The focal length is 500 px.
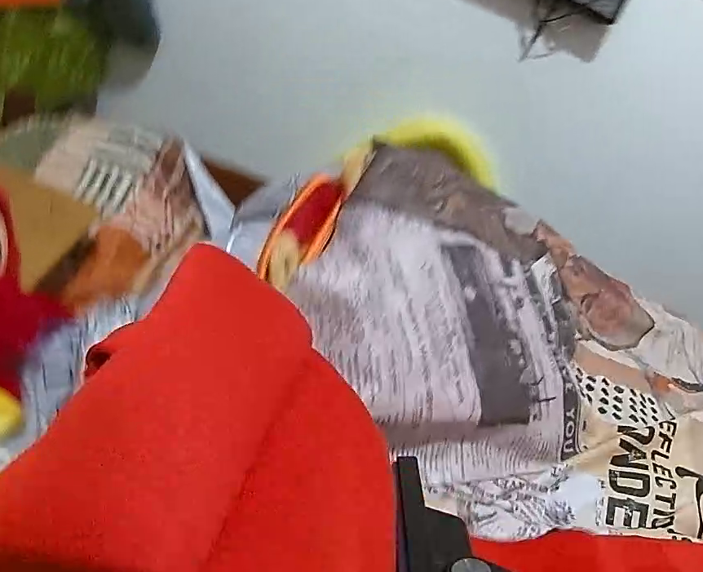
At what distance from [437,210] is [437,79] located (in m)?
0.812

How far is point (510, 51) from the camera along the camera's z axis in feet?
3.486

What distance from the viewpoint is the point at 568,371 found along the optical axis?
0.463 meters

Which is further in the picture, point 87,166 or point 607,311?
point 87,166

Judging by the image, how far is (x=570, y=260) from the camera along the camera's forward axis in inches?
22.14

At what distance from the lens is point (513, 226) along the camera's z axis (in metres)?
0.522

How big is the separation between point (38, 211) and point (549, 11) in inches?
43.16

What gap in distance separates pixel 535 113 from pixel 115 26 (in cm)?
109.8

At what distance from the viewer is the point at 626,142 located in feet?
3.556

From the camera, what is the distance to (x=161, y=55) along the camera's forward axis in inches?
48.59

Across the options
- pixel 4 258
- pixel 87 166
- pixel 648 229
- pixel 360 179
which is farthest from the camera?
pixel 648 229

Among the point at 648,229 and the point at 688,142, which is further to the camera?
the point at 648,229

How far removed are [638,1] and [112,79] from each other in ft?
4.639

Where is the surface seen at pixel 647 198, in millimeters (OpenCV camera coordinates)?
(755, -248, 1130)

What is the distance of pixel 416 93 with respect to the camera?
45.88 inches

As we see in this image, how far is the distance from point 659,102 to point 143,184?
3.742ft

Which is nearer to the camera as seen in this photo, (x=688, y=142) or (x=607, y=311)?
(x=607, y=311)

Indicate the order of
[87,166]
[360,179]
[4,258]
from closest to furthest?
[4,258] → [360,179] → [87,166]

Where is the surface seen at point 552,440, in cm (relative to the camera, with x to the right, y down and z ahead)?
(17.7, 13.3, 40.3)

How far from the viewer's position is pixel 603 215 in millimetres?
1183

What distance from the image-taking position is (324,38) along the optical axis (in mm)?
1144

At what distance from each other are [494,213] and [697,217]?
978 mm

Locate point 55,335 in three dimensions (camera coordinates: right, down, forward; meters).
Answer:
(-0.252, 0.035, 0.374)
